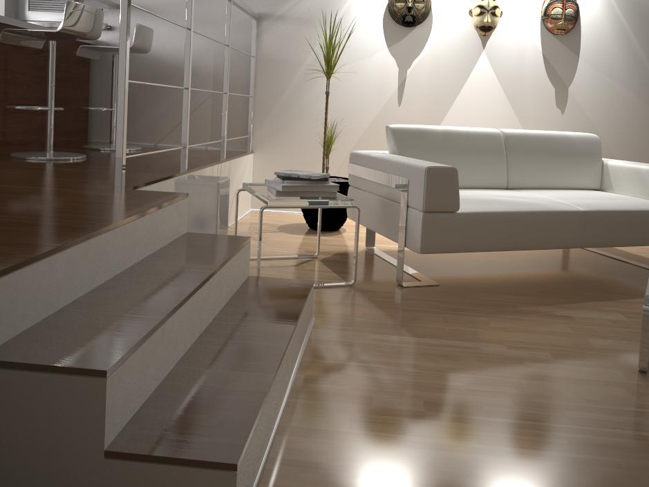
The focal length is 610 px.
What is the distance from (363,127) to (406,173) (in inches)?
69.9

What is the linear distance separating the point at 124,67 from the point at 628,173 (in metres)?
2.87

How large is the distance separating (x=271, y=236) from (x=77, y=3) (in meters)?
1.72

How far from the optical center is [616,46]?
416 cm

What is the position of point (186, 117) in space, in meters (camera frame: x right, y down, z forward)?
(-0.70, -0.63, 3.02)

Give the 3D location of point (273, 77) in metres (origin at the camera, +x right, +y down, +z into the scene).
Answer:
(-0.39, -1.25, 4.44)

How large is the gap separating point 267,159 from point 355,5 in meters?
1.33

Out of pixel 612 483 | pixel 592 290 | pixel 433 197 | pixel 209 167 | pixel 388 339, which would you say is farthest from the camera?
pixel 209 167

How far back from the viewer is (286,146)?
455 centimetres

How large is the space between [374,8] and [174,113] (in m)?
1.72

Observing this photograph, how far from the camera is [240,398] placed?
1.42 meters

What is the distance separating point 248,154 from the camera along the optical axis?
4.44 meters

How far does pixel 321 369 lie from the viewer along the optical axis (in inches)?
77.0

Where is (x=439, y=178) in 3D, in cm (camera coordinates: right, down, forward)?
(50, -28, 263)

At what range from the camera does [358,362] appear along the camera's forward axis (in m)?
2.02

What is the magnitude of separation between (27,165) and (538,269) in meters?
2.67

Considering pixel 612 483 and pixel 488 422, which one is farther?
pixel 488 422

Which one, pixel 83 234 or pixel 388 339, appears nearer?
pixel 83 234

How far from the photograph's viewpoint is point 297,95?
4.45 meters

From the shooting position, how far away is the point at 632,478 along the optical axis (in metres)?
1.47

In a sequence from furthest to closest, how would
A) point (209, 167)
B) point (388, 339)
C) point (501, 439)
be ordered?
point (209, 167), point (388, 339), point (501, 439)

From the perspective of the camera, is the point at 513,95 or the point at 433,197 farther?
the point at 513,95

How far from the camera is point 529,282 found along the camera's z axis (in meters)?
3.05
